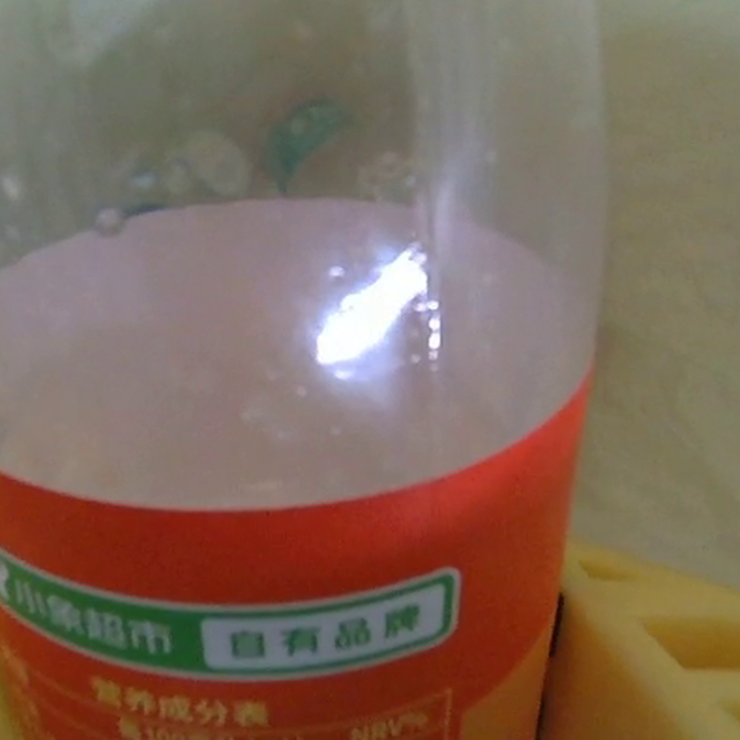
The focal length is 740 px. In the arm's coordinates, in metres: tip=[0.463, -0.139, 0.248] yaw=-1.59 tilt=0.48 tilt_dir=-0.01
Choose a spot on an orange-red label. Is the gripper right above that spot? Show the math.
Orange-red label: at (388, 617)
Spot straight below the gripper: (280, 565)
Gap right in the picture: about 0.008 m
Gap up in the picture: about 0.009 m, after correcting for the viewing angle (in raw pixels, the point is below the landing spot)
Picture right, in the arm's axes = (cos(yaw), sin(yaw)) = (cos(-1.59), sin(-1.59)) = (-0.019, -1.000)
Picture up, in the arm's axes = (-sin(yaw), cos(yaw)) = (1.000, -0.019)
Move = gap right * picture right + gap up * picture up = 0.008 * (-0.019, -1.000) + 0.009 * (1.000, -0.019) = (0.009, -0.008) m
Target = tip + move = (0.463, -0.139) + (0.009, -0.008) = (0.472, -0.147) m
Length of the move = sqrt(0.009^2 + (-0.008)^2) = 0.012 m
Lined up (within 0.02 m)? 0.012 < 0.02, so yes
